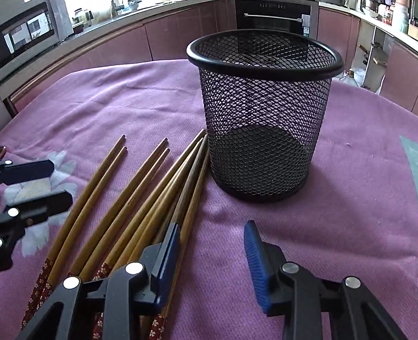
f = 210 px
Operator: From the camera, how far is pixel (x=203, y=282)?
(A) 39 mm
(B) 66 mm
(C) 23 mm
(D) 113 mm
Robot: D
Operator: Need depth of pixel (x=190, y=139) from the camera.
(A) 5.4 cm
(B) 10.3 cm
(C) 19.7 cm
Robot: C
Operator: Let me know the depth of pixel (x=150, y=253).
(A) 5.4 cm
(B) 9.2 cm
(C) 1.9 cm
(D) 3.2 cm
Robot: B
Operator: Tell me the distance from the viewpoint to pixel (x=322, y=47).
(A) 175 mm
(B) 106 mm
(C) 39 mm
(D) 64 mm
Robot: B
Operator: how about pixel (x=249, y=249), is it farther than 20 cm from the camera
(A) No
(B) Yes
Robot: A
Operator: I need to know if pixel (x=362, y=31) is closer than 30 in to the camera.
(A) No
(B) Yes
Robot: A
